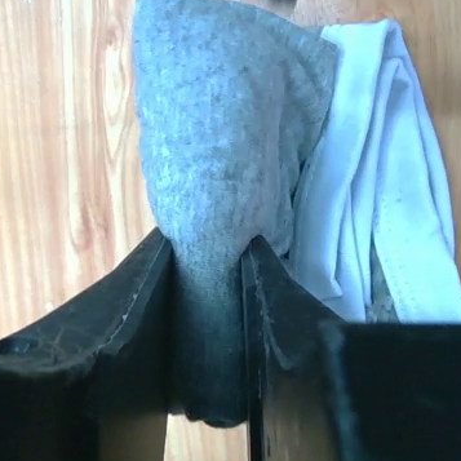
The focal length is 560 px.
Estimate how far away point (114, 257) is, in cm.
20.2
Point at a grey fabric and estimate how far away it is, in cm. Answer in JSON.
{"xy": [235, 70], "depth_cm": 13.3}
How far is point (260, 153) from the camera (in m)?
0.133
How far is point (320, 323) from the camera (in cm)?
8.5
